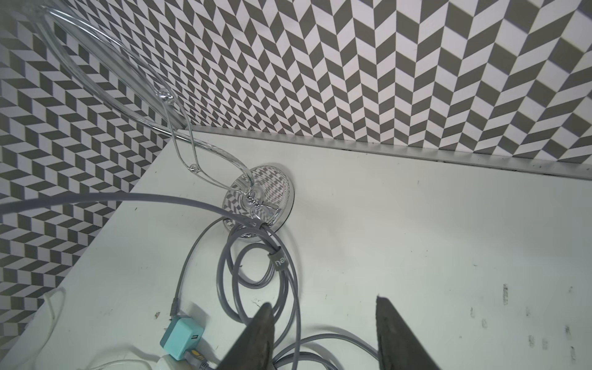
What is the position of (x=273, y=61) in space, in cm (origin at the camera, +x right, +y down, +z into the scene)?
(-5.5, -19.1, 32.2)

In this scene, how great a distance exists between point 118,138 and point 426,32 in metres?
0.718

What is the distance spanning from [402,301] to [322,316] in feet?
0.348

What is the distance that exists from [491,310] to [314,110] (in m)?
0.355

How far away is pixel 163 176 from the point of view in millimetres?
540

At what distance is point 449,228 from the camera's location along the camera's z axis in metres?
0.290

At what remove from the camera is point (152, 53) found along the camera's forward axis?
1.375 feet

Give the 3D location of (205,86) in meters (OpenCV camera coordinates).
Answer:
(-0.219, -0.209, 0.439)

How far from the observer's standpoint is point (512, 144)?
10.87 inches

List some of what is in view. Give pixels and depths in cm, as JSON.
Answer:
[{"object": "teal charger", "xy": [182, 336], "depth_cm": 29.5}]

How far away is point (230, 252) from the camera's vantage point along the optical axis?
0.365 m

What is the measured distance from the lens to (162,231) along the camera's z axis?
44.2 centimetres

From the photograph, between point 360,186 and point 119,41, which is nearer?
point 360,186

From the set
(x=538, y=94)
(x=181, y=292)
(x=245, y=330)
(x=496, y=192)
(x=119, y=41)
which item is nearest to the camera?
(x=245, y=330)

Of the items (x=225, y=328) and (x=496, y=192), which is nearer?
(x=225, y=328)

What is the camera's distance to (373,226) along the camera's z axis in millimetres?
321

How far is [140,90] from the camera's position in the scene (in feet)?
1.789

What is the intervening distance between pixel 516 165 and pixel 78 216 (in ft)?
2.892
